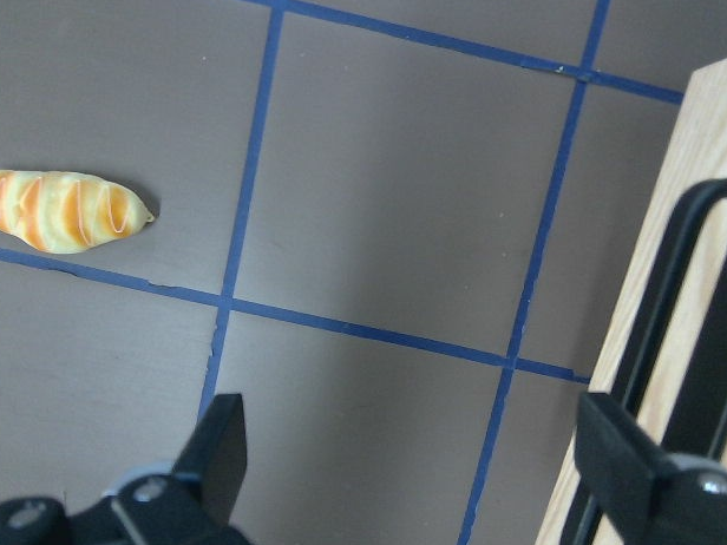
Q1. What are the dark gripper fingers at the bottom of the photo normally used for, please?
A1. Grasping and holding objects

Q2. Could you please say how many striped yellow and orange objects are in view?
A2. One

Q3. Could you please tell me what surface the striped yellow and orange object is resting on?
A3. The grey tiled surface

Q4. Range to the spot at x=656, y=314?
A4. Roughly 19.1 centimetres from the viewpoint.

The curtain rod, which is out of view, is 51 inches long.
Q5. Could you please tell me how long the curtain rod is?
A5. The curtain rod is 51 inches long.

